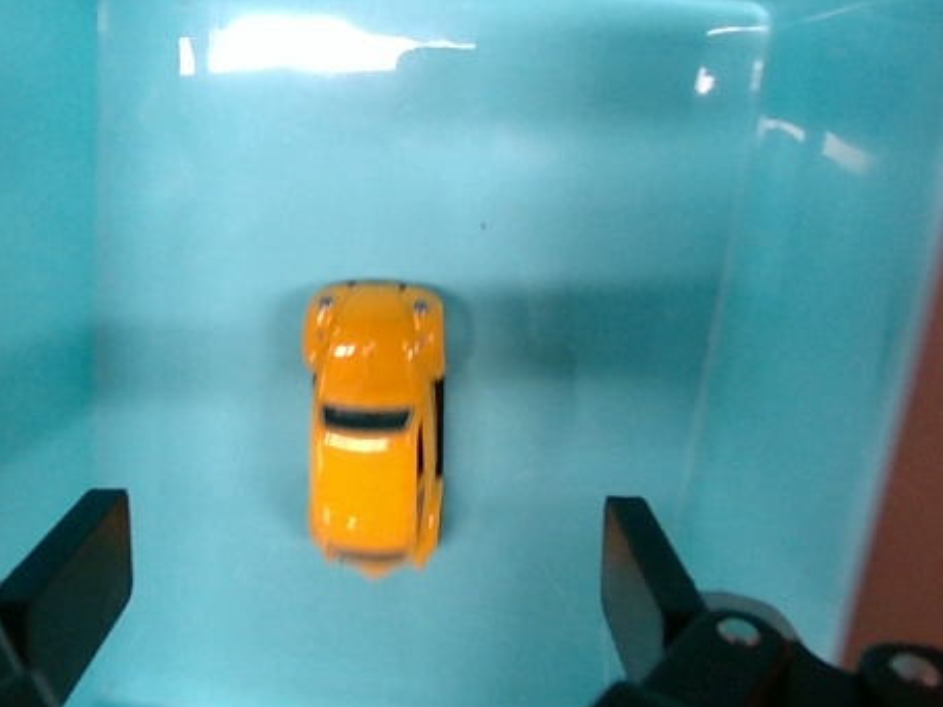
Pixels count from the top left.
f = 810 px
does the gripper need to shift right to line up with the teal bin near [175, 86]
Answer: no
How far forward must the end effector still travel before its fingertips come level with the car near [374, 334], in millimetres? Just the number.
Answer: 96
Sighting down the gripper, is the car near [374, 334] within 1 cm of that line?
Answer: no
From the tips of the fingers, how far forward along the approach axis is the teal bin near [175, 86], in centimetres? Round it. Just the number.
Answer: 11
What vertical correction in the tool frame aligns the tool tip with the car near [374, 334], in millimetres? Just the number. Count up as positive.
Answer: 23
